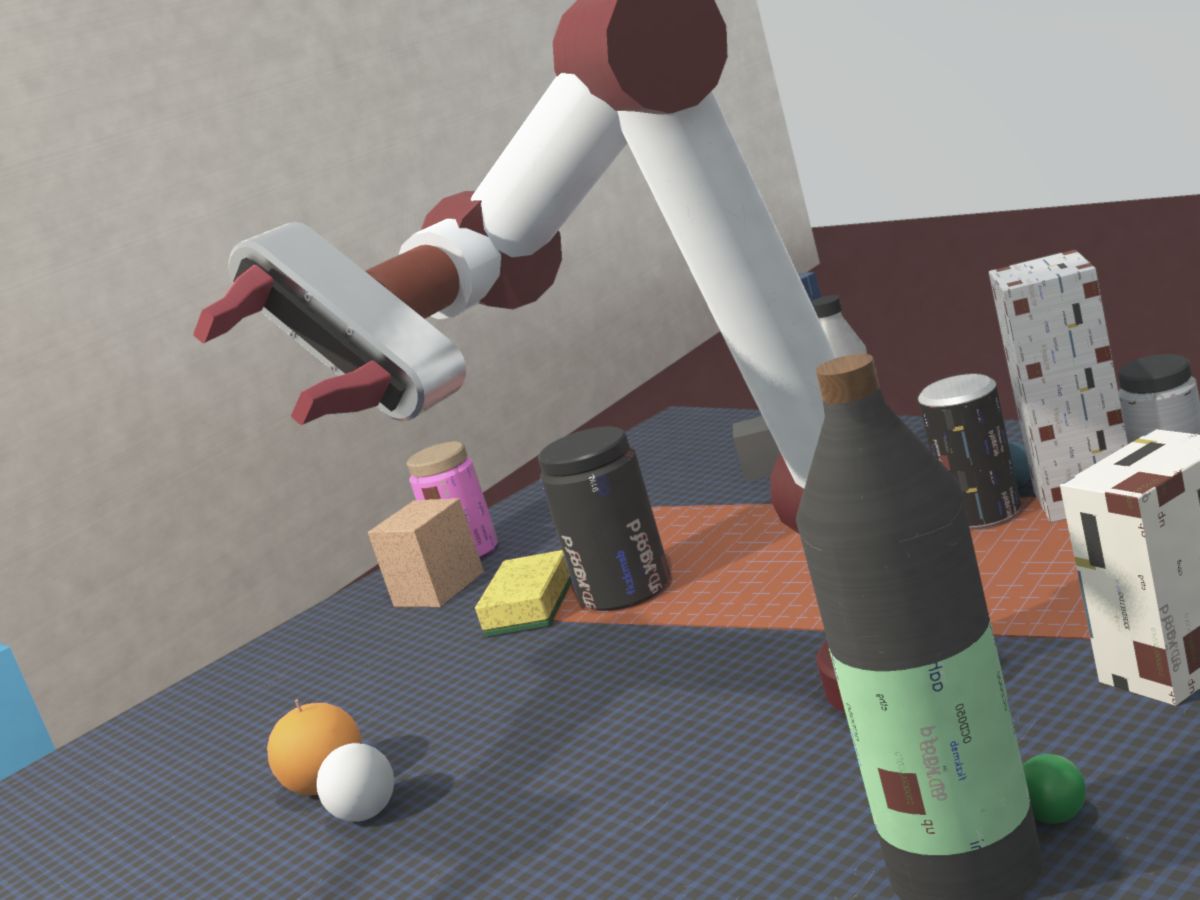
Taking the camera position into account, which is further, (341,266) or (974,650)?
(341,266)

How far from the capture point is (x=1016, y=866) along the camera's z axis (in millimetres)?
808

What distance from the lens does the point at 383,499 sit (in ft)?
14.292

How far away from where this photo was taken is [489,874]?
0.982m

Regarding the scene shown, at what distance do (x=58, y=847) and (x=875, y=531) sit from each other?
790 mm

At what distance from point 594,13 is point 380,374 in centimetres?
25.0

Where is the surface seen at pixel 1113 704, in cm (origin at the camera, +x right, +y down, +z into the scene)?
(33.6, 16.7, 96.4)

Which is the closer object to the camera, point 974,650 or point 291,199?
point 974,650

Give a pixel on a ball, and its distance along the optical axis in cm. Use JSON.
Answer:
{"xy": [355, 782], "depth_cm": 107.0}

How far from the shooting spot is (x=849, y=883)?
86.5 cm

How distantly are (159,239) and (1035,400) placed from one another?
301.1 cm

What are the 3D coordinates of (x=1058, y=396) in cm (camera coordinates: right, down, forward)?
(37.6, -4.4, 120.8)

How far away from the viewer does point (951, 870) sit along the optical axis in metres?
0.802

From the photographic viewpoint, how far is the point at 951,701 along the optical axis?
77.0 centimetres

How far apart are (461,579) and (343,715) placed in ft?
1.140

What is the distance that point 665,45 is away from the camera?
865mm

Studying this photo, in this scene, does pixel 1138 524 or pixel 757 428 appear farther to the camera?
pixel 757 428

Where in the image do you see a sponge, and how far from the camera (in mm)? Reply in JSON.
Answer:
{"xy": [524, 594], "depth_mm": 1337}

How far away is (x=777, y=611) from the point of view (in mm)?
1231
